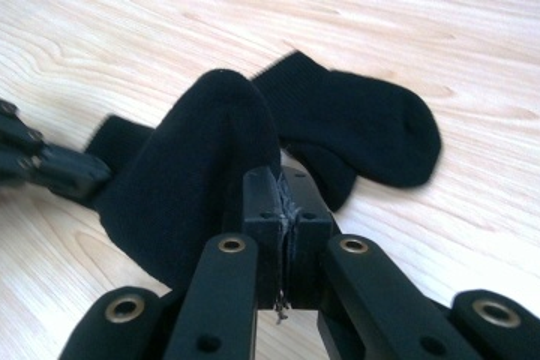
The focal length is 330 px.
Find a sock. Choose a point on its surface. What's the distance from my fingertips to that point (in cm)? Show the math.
Where the fingertips would meet: pixel (266, 198), depth ≈ 11.2 cm
Sock: pixel (362, 122), depth ≈ 21.3 cm
Forward = object depth − fingertip depth = 21.3 − 11.2 = 10.1 cm
Right of the fingertips ≈ 7.1 cm
Down from the fingertips ≈ -4.4 cm
Total distance = √(forward² + right² + down²) = √(10.1² + 7.1² + (-4.4)²) = 13.1 cm
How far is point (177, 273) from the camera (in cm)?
16.5
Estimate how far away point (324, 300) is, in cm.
7.7
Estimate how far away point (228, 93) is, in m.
0.146
